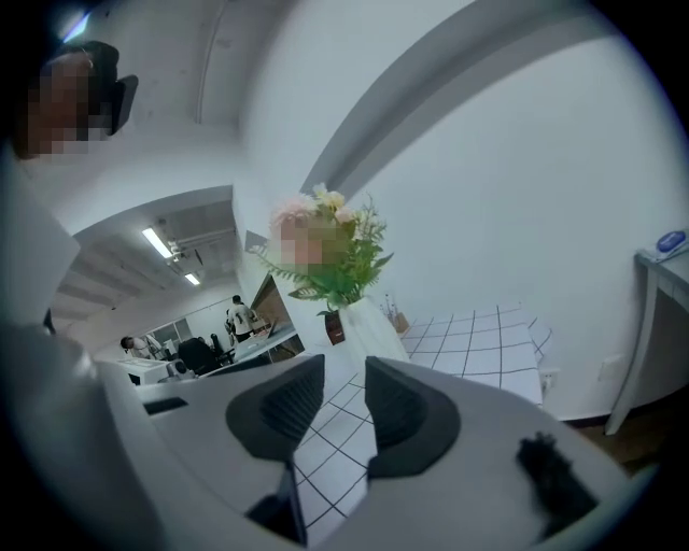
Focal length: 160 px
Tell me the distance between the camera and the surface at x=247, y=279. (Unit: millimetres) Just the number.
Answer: 3402
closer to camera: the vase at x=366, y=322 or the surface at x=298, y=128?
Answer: vase at x=366, y=322
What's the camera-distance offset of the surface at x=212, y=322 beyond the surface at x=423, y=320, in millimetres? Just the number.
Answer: 4065
